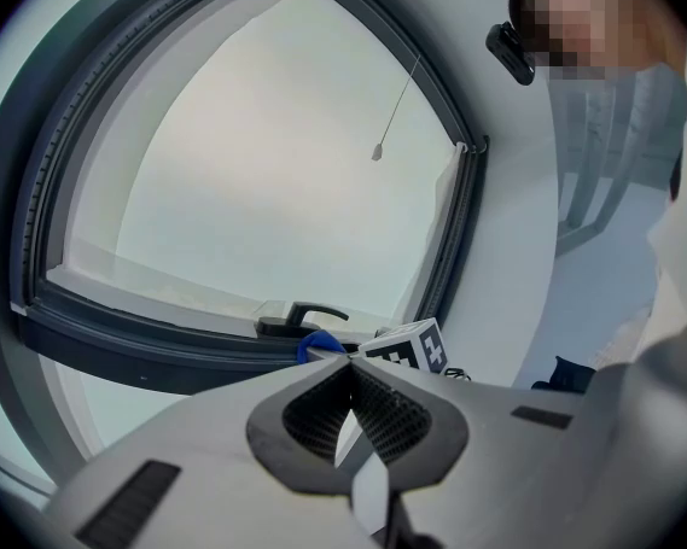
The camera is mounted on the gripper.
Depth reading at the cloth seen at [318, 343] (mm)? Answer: about 276 mm
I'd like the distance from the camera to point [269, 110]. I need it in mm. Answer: about 214 mm
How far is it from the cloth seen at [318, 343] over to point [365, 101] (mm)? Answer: about 481 mm
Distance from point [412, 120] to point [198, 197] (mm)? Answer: about 524 mm
